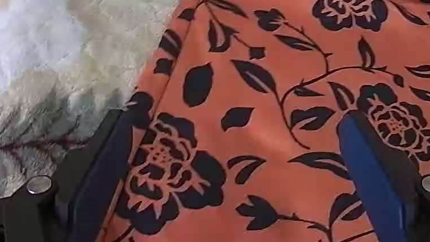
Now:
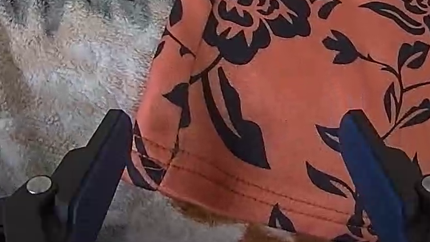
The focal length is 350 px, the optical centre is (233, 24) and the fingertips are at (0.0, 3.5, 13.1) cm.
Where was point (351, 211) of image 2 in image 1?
out of view
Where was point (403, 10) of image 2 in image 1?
[344, 155]
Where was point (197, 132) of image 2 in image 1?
out of view
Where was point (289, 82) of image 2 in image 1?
out of view
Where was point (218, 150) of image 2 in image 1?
out of view
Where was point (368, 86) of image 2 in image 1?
out of view
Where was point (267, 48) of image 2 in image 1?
[175, 219]
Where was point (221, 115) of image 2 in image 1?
out of view
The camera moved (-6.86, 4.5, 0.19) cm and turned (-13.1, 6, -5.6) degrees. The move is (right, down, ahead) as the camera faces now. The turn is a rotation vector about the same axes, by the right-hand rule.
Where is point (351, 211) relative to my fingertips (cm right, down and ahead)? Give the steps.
In image 1: out of view, so can't triangulate
Depth by eye ≈ 14.2 cm
Right of the camera ≈ 5.6 cm
Down from the camera ≈ 8.9 cm
Offset = (right, down, depth) - fingertips = (5.6, 8.9, 14.2) - (0.0, 3.5, 13.1) = (5.6, 5.4, 1.1) cm
Between the fingers? no
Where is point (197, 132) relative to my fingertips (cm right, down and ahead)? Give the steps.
In image 1: out of view, so can't triangulate
Depth by eye ≈ 13.8 cm
Right of the camera ≈ -1.5 cm
Down from the camera ≈ 4.4 cm
Offset = (right, down, depth) - fingertips = (-1.5, 4.4, 13.8) - (0.0, 3.5, 13.1) = (-1.5, 0.9, 0.7) cm
Between the fingers? maybe
